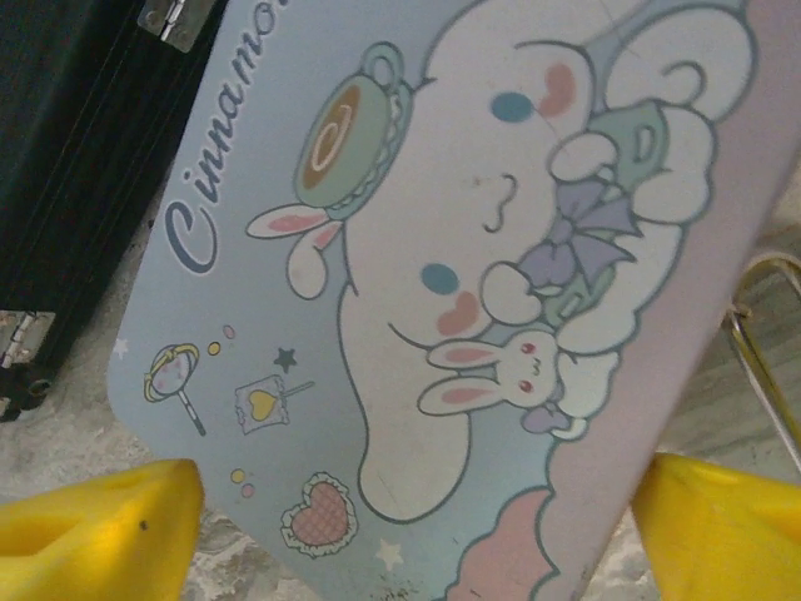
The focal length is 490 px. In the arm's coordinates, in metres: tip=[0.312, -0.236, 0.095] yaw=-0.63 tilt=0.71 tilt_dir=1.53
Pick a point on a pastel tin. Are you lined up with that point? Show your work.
Pastel tin: at (413, 251)
Spot straight below the gripper: (413, 486)
Offset right in the image ≈ 0.001 m
Offset up in the image ≈ 0.046 m
Image right, in the arm's axes = (cos(yaw), sin(yaw)) = (cos(-0.63), sin(-0.63)) = (0.808, -0.589)
Image up, in the arm's axes = (-sin(yaw), cos(yaw)) = (0.589, 0.808)
Move = offset right × image right + offset up × image up = 0.001 × (0.808, -0.589) + 0.046 × (0.589, 0.808) = (0.028, 0.037) m
Target = tip + move = (0.312, -0.236) + (0.028, 0.037) = (0.340, -0.199) m
Distance to move = √(0.028² + 0.037²) = 0.046 m
Lined up (within 0.02 m)? 0.046 ≥ 0.02, so no
